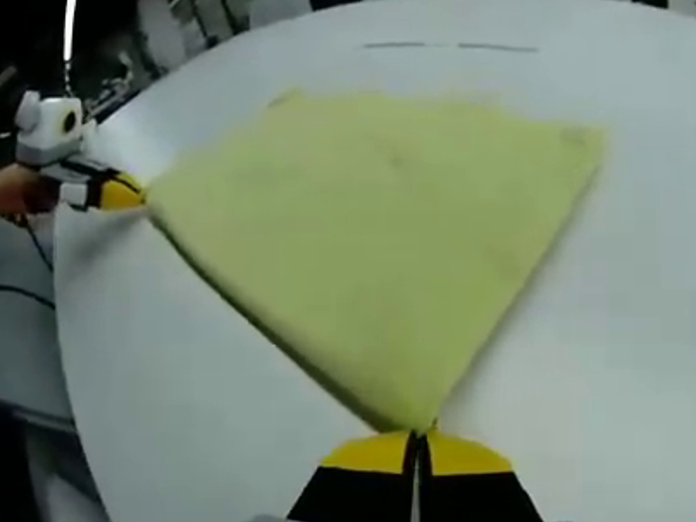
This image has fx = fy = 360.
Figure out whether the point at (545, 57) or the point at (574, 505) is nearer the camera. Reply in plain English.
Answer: The point at (574, 505) sits closer.
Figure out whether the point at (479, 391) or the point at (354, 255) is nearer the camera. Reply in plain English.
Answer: The point at (479, 391) sits closer.
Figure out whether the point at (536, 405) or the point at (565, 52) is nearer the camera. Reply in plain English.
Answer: The point at (536, 405) sits closer.
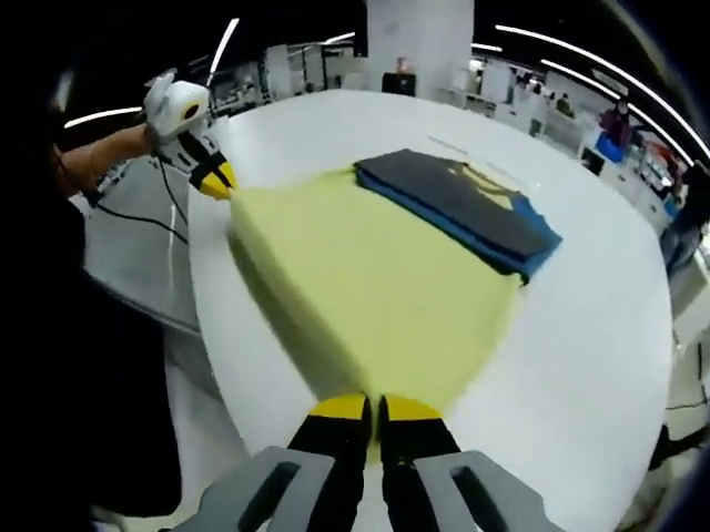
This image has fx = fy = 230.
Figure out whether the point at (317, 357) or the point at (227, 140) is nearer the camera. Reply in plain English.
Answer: The point at (317, 357) sits closer.
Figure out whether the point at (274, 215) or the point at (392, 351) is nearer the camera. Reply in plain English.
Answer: The point at (392, 351) sits closer.
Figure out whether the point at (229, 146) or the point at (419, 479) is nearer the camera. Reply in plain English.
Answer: The point at (419, 479) sits closer.
